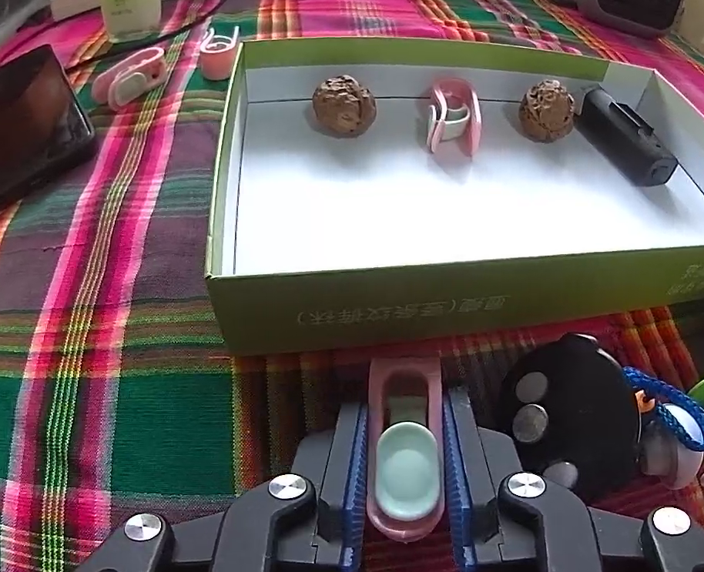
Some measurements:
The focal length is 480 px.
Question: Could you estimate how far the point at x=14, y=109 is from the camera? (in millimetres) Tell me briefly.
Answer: The depth of the point at x=14, y=109 is 209 mm.

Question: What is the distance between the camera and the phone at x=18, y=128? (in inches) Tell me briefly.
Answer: Measured from the camera, the phone at x=18, y=128 is 7.8 in away.

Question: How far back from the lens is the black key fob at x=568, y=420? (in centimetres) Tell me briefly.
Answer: The black key fob at x=568, y=420 has a depth from the camera of 10.6 cm.

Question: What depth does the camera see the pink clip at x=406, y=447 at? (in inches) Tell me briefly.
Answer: The pink clip at x=406, y=447 has a depth from the camera of 4.0 in.

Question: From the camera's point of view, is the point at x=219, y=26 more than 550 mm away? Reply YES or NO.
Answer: NO

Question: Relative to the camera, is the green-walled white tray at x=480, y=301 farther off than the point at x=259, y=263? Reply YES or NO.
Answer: NO

